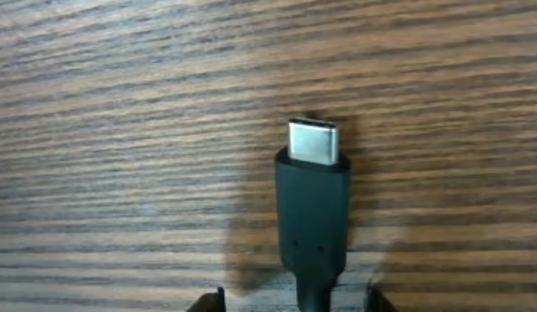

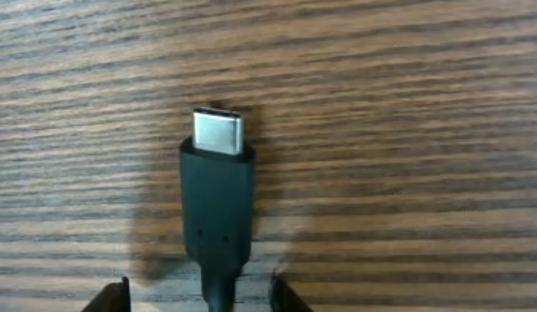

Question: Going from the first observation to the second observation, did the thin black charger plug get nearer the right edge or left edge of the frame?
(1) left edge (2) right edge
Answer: (1) left edge

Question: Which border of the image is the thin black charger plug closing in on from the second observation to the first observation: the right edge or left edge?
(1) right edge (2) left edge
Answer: (1) right edge

